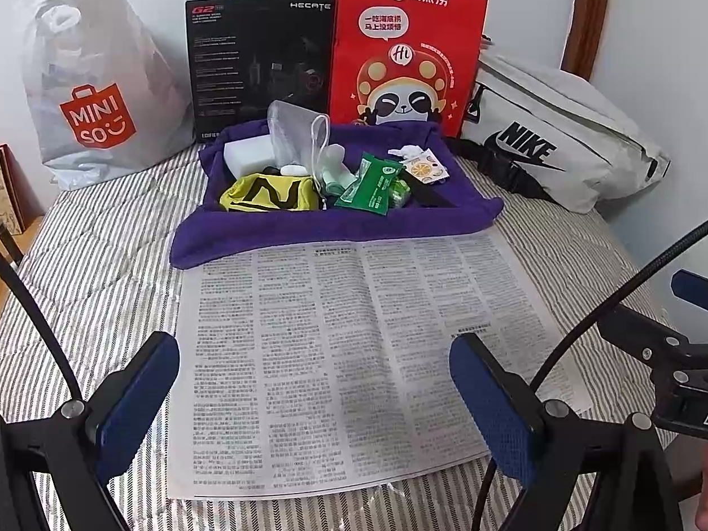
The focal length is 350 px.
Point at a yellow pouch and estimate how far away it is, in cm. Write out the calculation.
Position in the image: (270, 192)
Edge pixels: (222, 193), (316, 191)
Size in the image = √((316 − 222)² + (193 − 191)²) = 94 px
Physical size ≈ 10.9 cm
Depth = focal length × physical size ÷ size in the image = 350 × 10.9 ÷ 94 = 40.6 cm
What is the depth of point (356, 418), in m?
0.241
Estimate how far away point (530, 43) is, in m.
0.545
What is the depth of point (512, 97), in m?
0.456
